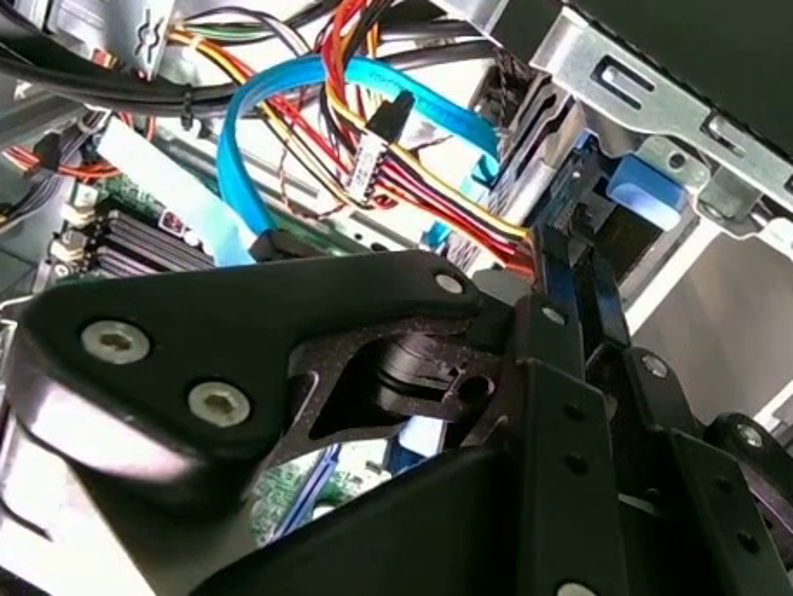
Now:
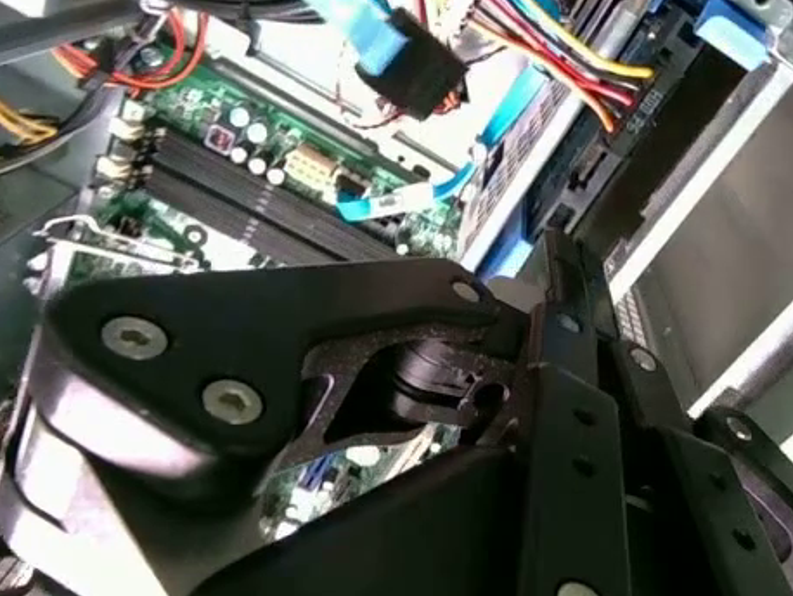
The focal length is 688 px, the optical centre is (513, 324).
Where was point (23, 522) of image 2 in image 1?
on the gripper
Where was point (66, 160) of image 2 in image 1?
[23, 237]
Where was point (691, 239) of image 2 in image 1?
[651, 322]
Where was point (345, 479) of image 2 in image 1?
hidden
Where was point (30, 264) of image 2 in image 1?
out of view
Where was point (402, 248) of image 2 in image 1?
hidden
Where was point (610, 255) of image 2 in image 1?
hidden
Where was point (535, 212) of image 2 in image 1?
hidden
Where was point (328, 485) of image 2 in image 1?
hidden
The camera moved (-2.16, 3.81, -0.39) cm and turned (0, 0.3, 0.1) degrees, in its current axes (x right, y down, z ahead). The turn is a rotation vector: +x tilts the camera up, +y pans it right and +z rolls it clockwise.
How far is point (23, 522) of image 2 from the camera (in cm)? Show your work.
Same point in image 1: it moves with the camera, so can't triangulate
Depth ~ 7.7 cm
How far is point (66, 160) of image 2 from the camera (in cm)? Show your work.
Same point in image 1: (23, 237)
Lens distortion: small
Without the rotation = (23, 237) rotated by (0, -0.3, -0.1) degrees = (17, 238)
Parallax in y = 238 - 160 = 78 px
Pixels from centre = 238 - 324 = -86 px
Depth = (focal length * move down - pixels from centre * move ahead) / parallax = (688 * 3.81 - (-86) * (-0.39)) / 78 = (2621.28 - 33.54) / 78 = 2587.74 / 78 = 33.2 cm
